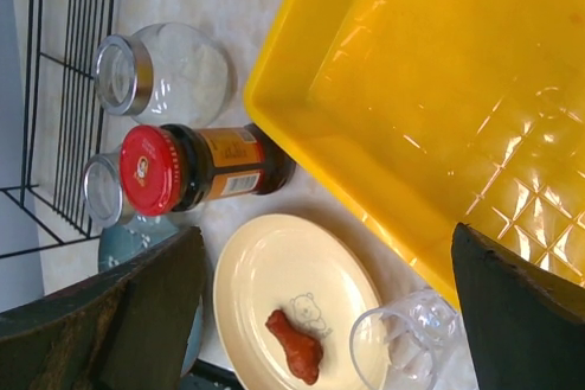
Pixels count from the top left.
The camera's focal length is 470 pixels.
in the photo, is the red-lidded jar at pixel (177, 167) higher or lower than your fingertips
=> In the photo, the red-lidded jar at pixel (177, 167) appears higher than the fingertips.
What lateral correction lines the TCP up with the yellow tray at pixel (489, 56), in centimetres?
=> Should be 10.5 cm to the right.
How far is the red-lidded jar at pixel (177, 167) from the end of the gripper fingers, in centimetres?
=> I estimate 20.1 cm.
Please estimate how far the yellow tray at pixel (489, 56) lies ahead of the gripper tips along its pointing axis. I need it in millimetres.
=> 182 mm from the fingertips.
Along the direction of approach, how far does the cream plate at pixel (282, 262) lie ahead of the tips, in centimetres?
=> 13.4 cm from the fingertips.
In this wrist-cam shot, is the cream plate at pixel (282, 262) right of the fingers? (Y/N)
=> N
